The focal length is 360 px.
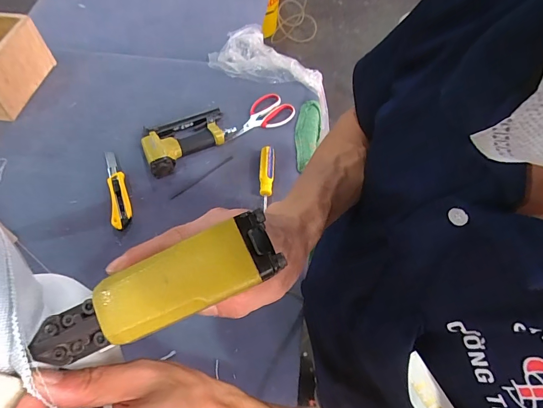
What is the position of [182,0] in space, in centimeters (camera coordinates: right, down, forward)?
(-32.2, -73.3, 130.6)

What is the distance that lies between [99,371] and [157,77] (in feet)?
2.70

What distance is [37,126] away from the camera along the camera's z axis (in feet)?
2.68

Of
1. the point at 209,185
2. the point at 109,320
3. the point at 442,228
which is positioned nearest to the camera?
the point at 109,320

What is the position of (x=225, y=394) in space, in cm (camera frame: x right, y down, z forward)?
(-3.3, 13.5, 25.7)

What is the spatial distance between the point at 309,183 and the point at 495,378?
0.717ft

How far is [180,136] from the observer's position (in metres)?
0.81

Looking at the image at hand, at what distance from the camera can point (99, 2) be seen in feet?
3.90

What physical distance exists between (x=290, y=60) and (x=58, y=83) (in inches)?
23.60

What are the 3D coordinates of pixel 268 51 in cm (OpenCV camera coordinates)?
(-0.7, -43.3, 102.8)

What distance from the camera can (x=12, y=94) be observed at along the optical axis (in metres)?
0.82

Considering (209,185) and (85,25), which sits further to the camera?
(85,25)

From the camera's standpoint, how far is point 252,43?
3.499 ft

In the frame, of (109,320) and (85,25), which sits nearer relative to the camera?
(109,320)

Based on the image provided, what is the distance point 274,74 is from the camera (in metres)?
0.93

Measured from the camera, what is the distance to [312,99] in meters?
0.90

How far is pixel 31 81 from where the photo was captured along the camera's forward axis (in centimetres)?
87.8

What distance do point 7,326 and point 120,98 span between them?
2.592ft

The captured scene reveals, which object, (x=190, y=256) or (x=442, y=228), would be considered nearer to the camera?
(x=190, y=256)

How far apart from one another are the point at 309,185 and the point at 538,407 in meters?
0.23

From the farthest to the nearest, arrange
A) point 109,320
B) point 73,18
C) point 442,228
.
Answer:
point 73,18 → point 442,228 → point 109,320

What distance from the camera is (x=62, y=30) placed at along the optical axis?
40.75 inches

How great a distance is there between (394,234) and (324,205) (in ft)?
0.25
